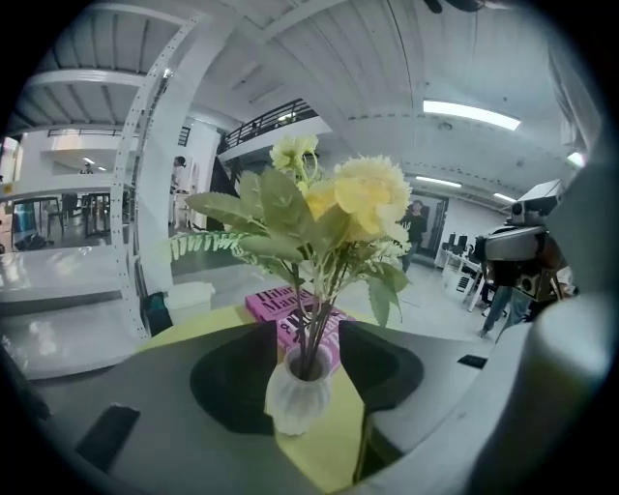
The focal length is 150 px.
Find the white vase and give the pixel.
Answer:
[299,392]

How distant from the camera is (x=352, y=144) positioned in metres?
2.863

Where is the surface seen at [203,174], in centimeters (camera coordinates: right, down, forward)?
(-221.9, -151.3, 245.3)

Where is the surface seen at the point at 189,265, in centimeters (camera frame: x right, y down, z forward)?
(-128.5, 19.4, 128.2)

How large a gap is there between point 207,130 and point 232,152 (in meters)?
1.934

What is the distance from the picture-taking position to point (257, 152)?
12.638 feet

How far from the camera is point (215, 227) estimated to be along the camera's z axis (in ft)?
9.469

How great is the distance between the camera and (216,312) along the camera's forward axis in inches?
11.37

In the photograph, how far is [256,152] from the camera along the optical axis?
3827 millimetres

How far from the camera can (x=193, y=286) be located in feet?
2.686

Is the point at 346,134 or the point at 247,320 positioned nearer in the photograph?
the point at 247,320

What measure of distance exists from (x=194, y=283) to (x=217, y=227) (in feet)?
8.361

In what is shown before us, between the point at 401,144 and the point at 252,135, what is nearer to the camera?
the point at 401,144

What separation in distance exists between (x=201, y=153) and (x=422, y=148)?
4908 mm

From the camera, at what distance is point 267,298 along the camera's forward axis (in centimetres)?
33.5

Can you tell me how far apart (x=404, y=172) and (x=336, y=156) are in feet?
7.418

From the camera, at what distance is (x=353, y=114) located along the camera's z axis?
6.601 ft

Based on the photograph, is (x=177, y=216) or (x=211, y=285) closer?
(x=211, y=285)
